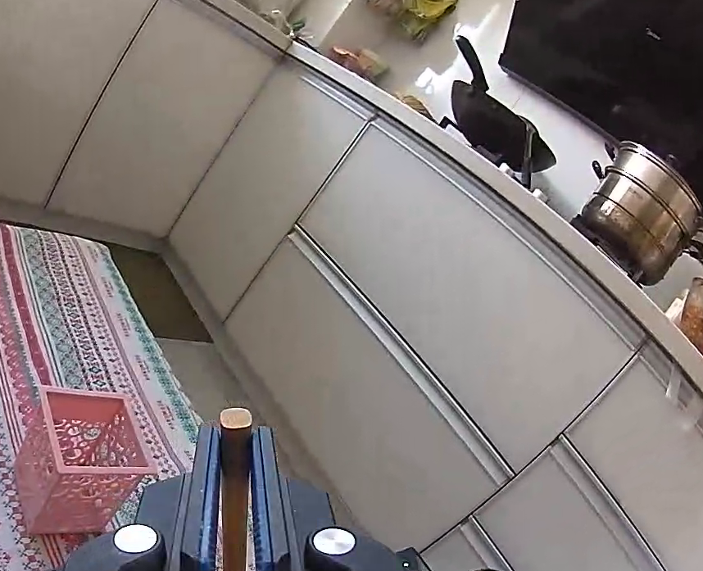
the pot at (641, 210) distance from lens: 93.5 centimeters
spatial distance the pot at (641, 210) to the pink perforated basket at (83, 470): 106.7 centimeters
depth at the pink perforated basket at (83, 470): 27.1 centimeters
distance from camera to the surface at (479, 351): 88.4 centimeters
